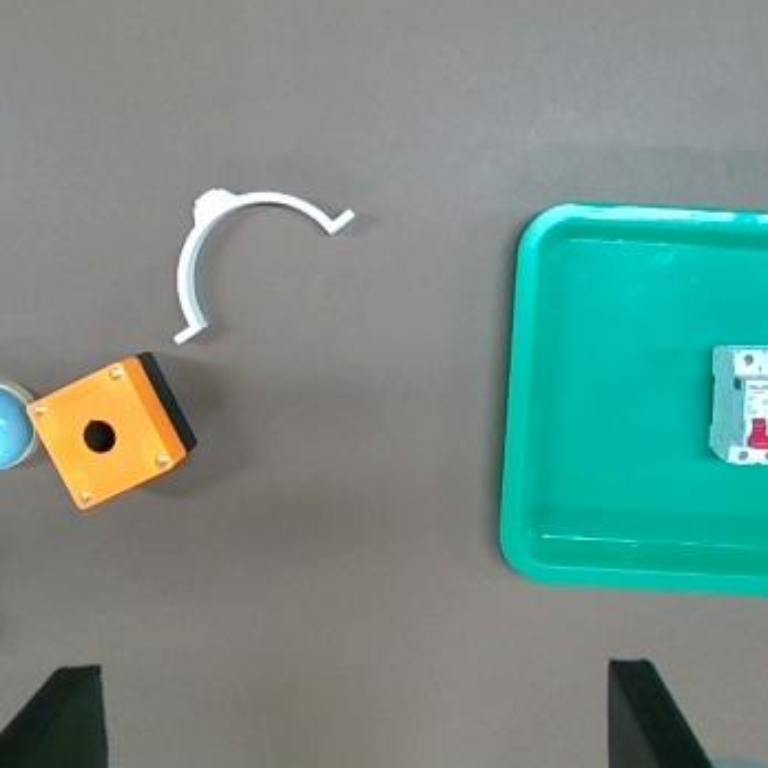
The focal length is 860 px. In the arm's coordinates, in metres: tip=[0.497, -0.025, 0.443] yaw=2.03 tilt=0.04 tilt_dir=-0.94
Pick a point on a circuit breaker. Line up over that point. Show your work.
Circuit breaker: at (753, 406)
Going straight down, the gripper lands at: (418, 372)
Offset right in the image ≈ 0.212 m
Offset up in the image ≈ -0.016 m
Image right, in the arm's axes = (cos(yaw), sin(yaw)) = (cos(2.03), sin(2.03)) = (-0.443, 0.896)
Image up, in the arm's axes = (-sin(yaw), cos(yaw)) = (-0.896, -0.443)
Move = offset right * image right + offset up * image up = 0.212 * (-0.443, 0.896) + (-0.016) * (-0.896, -0.443) = (-0.080, 0.197) m
Target = tip + move = (0.497, -0.025) + (-0.080, 0.197) = (0.417, 0.172) m
Distance to move = sqrt((-0.080)^2 + 0.197^2) = 0.213 m
Lined up before the move (within 0.02 m)? 0.213 >= 0.02, so no
